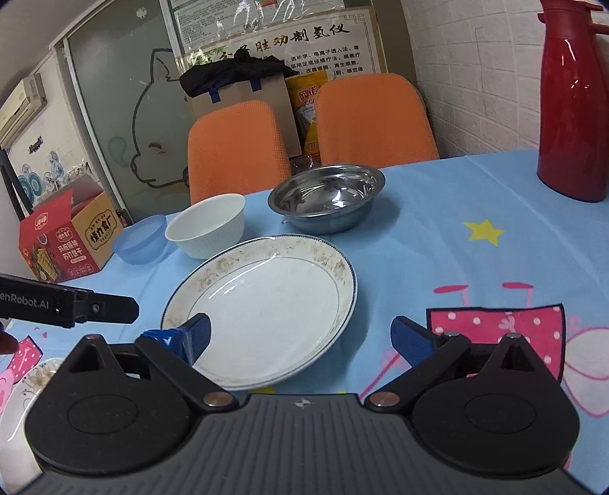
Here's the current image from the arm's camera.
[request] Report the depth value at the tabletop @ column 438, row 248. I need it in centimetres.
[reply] approx. 26.3 cm
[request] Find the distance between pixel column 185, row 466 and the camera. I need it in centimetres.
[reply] approx. 3.4 cm
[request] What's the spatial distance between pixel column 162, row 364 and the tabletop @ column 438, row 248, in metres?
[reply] approx. 0.263 m
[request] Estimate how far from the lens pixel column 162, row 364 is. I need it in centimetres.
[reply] approx. 6.7 cm
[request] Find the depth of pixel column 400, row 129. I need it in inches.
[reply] approx. 31.5 in
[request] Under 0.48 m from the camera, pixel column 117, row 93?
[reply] no
